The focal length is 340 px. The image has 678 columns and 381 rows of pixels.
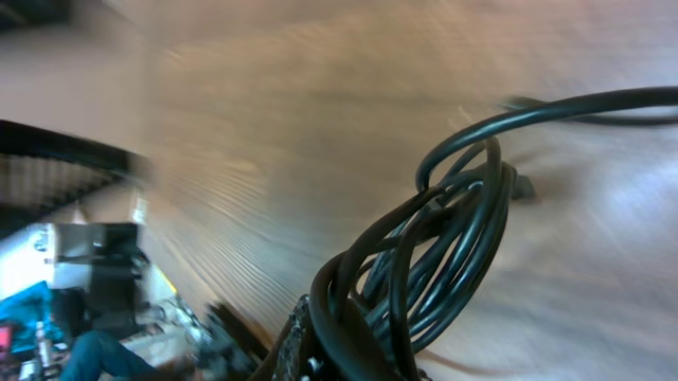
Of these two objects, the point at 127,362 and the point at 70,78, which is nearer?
the point at 70,78

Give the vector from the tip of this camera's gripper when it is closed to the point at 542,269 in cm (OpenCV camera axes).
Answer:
(12.0, 1.2, 10.4)

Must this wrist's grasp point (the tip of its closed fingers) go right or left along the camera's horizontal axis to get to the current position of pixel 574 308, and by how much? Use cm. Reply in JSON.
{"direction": "right", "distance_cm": 13.1}

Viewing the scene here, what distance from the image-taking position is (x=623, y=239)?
173 mm

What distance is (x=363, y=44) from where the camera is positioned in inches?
11.87

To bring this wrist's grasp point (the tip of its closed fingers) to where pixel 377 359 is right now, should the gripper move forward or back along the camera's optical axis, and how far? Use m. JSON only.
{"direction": "back", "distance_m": 0.033}

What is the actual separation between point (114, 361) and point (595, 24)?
2.084 m

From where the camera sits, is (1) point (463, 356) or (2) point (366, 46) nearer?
(1) point (463, 356)

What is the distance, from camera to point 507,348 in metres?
0.211

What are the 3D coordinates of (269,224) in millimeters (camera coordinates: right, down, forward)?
(-78, 42, 400)

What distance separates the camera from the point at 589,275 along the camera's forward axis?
18.3 centimetres

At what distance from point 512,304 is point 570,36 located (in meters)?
0.160

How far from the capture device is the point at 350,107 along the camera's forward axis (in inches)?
12.26

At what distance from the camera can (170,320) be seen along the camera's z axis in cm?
299.4

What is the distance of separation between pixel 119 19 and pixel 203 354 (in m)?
0.655

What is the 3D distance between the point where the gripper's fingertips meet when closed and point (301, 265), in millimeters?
268

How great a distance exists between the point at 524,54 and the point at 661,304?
0.492 ft

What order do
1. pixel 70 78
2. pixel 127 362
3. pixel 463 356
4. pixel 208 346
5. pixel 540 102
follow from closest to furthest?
pixel 540 102 → pixel 463 356 → pixel 208 346 → pixel 70 78 → pixel 127 362

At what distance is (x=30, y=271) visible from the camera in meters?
2.999

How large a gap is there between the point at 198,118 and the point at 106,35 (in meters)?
0.316

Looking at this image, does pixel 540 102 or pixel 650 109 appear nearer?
pixel 650 109

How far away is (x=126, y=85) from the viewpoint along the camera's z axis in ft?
2.306

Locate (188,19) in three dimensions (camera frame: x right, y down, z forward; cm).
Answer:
(-26.0, -29.7, 59.8)

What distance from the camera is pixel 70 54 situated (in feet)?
2.076

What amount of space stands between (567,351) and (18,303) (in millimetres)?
3958

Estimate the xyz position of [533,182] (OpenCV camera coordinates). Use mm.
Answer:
(117, -4, 203)

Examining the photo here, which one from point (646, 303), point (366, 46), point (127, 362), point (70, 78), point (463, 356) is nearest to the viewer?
point (646, 303)
